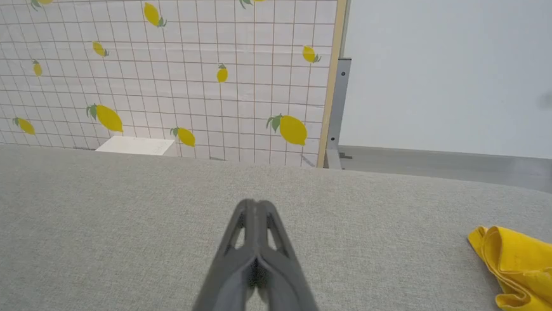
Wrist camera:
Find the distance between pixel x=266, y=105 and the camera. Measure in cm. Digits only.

92.4

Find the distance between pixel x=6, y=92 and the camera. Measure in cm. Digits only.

98.7

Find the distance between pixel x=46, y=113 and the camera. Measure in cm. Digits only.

101.1

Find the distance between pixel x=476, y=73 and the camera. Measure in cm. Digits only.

101.8

